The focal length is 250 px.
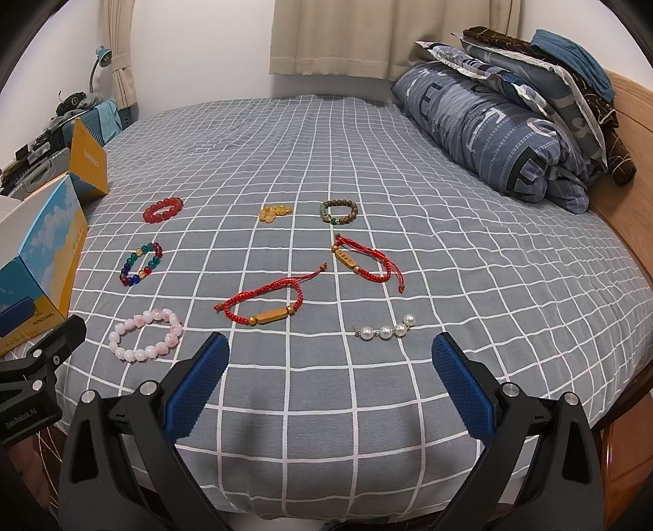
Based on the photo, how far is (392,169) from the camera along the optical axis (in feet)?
1.716

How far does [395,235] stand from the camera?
12.77 inches

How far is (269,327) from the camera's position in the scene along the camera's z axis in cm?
21.3

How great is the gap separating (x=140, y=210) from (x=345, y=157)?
46.9 cm

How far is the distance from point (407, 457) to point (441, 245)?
261 mm

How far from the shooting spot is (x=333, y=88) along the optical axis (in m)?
1.003

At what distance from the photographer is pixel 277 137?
68.7cm

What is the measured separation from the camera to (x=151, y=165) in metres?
0.539

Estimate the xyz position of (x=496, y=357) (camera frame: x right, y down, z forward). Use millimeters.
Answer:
(157, 88, 193)

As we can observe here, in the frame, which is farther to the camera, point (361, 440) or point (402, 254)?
point (402, 254)

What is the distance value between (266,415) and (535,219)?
0.558 meters

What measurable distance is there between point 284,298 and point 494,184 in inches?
22.58

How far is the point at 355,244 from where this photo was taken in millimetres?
299

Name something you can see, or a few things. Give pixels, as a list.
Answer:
- brown-green bead bracelet (338, 211)
- pearl string (386, 330)

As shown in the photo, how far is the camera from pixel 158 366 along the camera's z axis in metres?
0.164

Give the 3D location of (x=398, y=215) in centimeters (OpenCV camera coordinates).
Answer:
(9.7, -7.5, 36.1)

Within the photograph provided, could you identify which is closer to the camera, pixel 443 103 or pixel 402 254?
pixel 402 254

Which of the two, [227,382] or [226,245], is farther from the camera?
[226,245]
